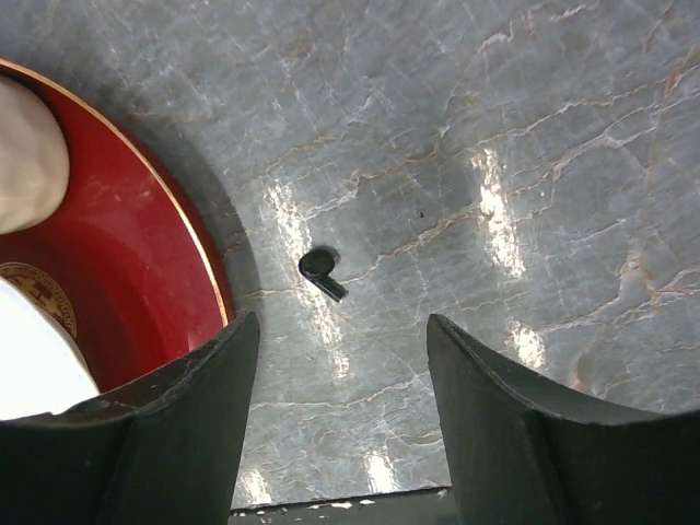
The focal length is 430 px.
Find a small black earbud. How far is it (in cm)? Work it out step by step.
Position in the image: (319, 272)
Edges: (316, 286), (339, 256)
Span in pixels = sqrt((339 - 316)**2 + (286 - 256)**2) = 38 px
Real span ~ 2.0 cm
Distance from the camera = focal length * real span / span in pixels = 430 * 2.0 / 38 = 22.6 cm
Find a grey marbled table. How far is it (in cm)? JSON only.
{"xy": [525, 164], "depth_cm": 19.6}
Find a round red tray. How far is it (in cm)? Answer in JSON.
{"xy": [143, 252], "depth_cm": 24.2}
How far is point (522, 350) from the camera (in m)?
0.220
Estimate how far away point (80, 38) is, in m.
0.219
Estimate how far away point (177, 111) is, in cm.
22.0
